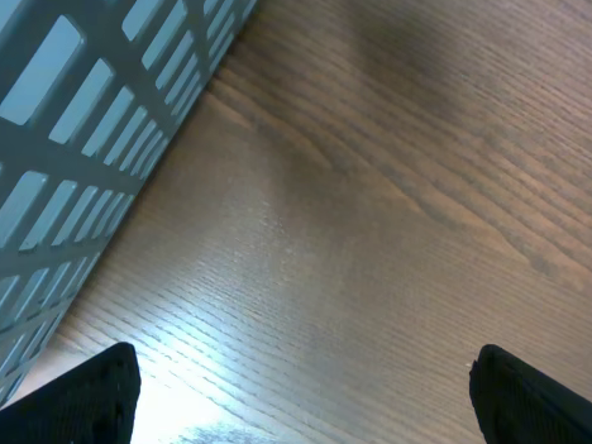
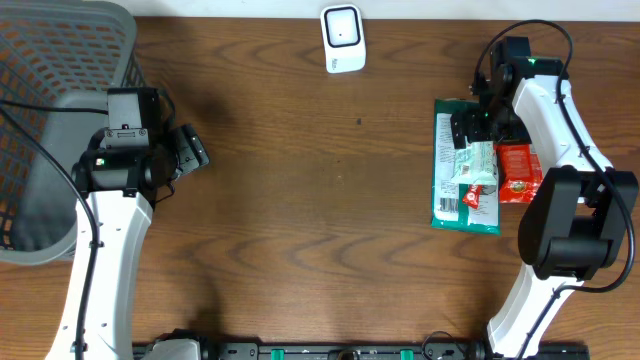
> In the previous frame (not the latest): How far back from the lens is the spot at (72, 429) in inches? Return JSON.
{"answer_in": 3}
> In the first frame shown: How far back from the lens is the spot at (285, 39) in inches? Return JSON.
{"answer_in": 12}
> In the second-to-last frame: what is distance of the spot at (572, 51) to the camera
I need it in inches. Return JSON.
{"answer_in": 12}
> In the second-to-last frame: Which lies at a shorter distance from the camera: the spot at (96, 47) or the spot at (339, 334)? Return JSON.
{"answer": "spot at (96, 47)"}
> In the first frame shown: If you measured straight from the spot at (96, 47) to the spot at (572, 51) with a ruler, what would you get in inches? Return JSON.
{"answer_in": 13}
